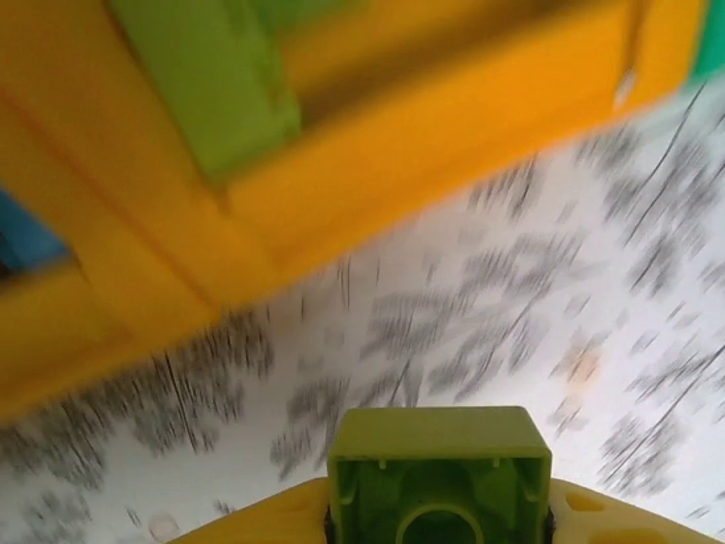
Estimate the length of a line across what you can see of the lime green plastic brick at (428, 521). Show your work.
Physical size ≈ 3.0 cm
Edges: (334, 521), (544, 521)
Size in pixels = 544 - 334 = 210 px
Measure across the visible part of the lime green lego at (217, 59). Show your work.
Physical size ≈ 2.6 cm
Edges: (159, 92), (268, 31)
Size in pixels = √((268 - 159)² + (92 - 31)²) = 125 px
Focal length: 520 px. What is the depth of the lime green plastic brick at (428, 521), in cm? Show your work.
Distance = focal length · physical size / size in pixels = 520 · 3.0 / 210 = 7.4 cm
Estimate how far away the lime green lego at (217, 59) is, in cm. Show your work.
Distance = focal length · physical size / size in pixels = 520 · 2.6 / 125 = 10.8 cm
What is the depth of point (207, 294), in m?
0.102
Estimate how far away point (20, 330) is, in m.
0.097
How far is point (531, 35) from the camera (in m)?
0.104
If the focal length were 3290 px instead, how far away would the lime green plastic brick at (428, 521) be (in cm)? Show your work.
Distance = focal length · physical size / size in pixels = 3290 · 3.0 / 210 = 47.0 cm
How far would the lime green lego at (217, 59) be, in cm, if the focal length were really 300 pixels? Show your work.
Distance = focal length · physical size / size in pixels = 300 · 2.6 / 125 = 6.2 cm
